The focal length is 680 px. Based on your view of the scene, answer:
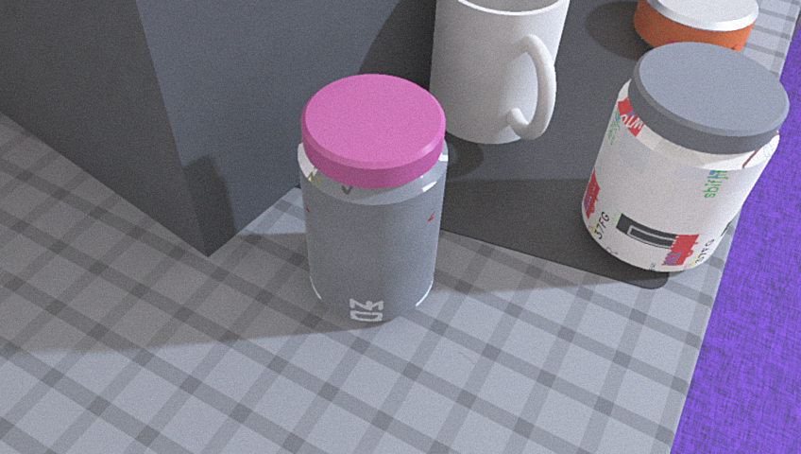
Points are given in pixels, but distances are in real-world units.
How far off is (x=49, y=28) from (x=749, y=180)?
342 millimetres

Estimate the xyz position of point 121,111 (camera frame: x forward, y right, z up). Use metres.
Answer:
(0.330, -0.135, 0.056)

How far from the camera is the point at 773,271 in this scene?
4.999 ft

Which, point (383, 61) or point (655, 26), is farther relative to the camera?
point (655, 26)

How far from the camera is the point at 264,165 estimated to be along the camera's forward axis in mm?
380

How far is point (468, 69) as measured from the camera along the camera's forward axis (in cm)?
41.0

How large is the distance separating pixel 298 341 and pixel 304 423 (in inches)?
1.73

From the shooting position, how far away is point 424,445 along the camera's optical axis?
0.312m

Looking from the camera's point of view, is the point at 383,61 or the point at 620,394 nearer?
the point at 620,394

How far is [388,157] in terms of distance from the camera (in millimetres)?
273

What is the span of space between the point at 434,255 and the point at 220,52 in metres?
0.141

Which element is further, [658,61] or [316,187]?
[658,61]

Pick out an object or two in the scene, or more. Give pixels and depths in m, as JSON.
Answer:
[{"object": "jar", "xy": [682, 154], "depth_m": 0.319}, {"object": "mug", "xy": [496, 66], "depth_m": 0.403}]

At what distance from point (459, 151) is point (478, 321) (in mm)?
129

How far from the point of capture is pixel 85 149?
39.4 centimetres

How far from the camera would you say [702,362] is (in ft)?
4.473

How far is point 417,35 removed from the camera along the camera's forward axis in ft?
1.472

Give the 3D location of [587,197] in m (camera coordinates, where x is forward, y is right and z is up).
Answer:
(0.391, 0.107, 0.017)
